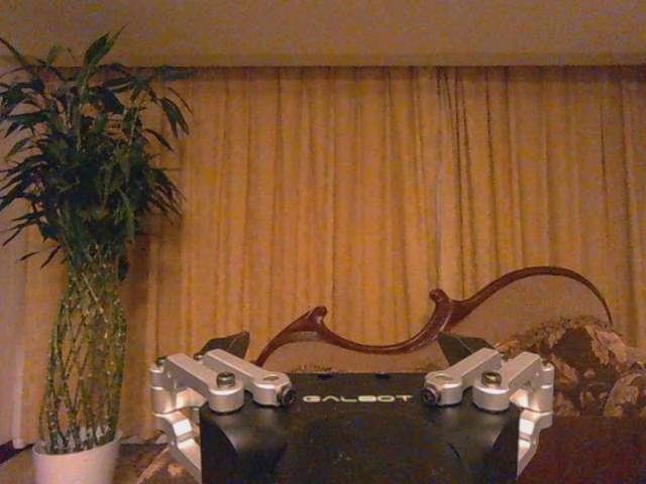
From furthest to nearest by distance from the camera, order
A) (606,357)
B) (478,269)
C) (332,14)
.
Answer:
(478,269) → (332,14) → (606,357)

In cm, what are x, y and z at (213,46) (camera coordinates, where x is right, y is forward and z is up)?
(-61.5, 218.7, 111.0)

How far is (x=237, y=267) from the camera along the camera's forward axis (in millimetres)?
2413

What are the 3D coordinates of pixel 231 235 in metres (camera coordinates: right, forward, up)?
(-0.565, 2.419, 0.070)

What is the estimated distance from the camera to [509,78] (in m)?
2.496

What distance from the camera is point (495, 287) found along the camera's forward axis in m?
1.856

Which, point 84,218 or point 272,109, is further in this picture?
point 272,109

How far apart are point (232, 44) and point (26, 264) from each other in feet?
5.723

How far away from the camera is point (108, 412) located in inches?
69.58

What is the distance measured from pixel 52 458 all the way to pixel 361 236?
70.94 inches

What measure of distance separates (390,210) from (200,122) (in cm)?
129.6

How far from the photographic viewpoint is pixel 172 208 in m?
1.989

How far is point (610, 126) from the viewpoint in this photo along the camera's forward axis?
8.094 ft

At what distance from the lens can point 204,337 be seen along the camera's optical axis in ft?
7.733

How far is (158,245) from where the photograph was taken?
240.1 centimetres

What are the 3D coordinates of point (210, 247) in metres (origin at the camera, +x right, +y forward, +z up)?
(-0.693, 2.415, -0.004)

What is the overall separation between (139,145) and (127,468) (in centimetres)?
170.2

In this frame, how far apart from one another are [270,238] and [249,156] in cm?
52.2

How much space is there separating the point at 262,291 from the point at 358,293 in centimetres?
58.0

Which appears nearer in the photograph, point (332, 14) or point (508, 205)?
point (332, 14)

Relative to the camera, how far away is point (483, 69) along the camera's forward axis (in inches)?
98.51

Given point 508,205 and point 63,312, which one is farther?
point 508,205

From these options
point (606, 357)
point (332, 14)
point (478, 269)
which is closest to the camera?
point (606, 357)
